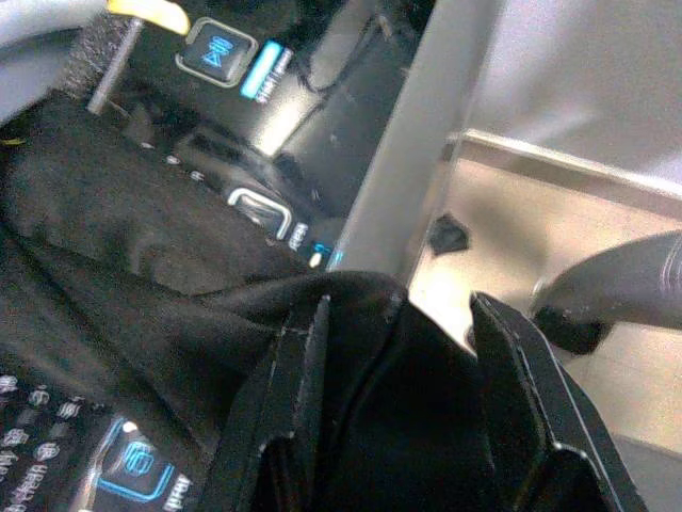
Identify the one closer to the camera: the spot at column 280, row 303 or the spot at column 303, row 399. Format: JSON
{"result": "spot at column 303, row 399"}
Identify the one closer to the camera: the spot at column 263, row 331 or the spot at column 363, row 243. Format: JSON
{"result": "spot at column 263, row 331"}
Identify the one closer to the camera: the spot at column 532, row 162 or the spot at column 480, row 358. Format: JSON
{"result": "spot at column 480, row 358"}
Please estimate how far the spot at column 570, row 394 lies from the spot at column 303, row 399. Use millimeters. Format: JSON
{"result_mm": 44}
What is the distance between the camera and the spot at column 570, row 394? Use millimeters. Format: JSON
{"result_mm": 71}
